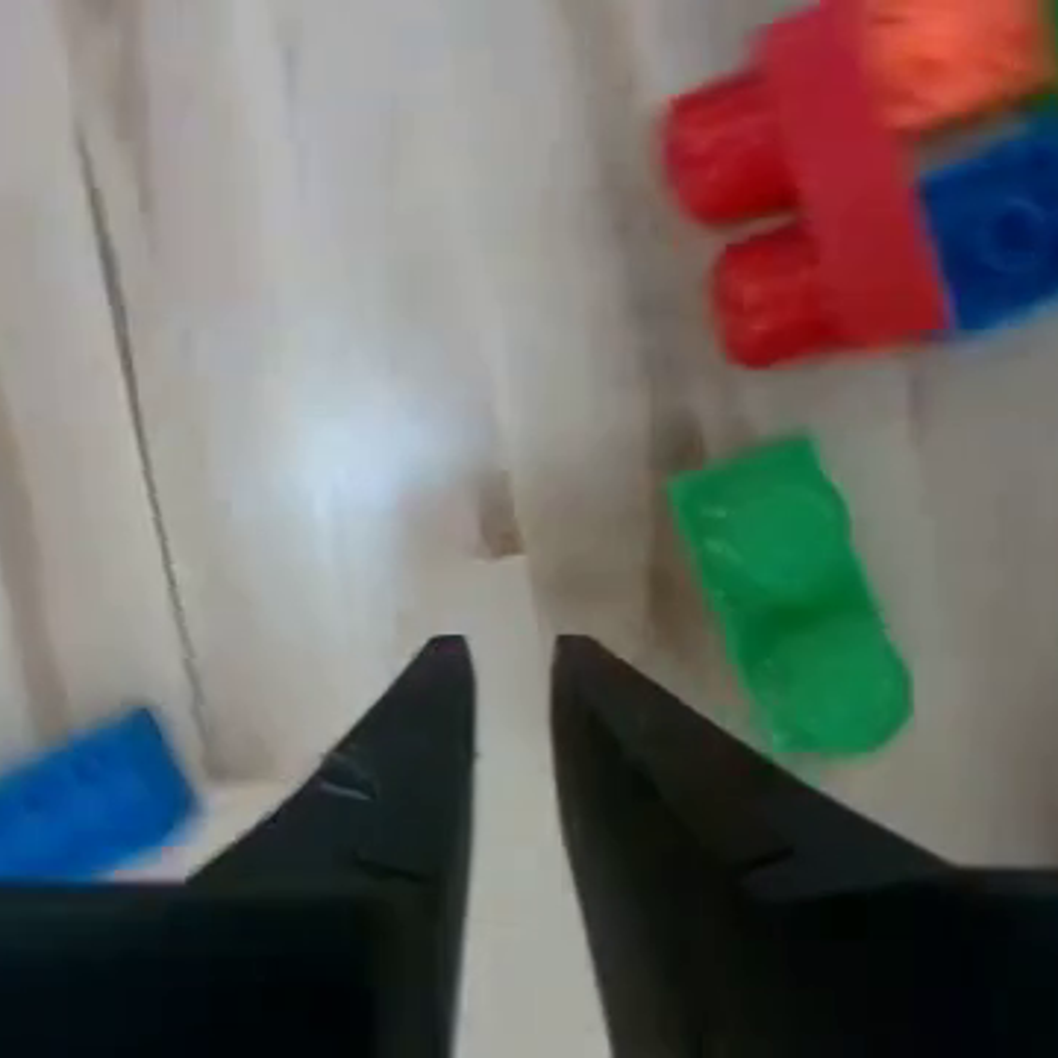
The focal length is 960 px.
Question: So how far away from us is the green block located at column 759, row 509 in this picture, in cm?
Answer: 18 cm

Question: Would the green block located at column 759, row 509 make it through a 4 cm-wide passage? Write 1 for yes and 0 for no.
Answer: 1

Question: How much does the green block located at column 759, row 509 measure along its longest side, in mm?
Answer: 59 mm

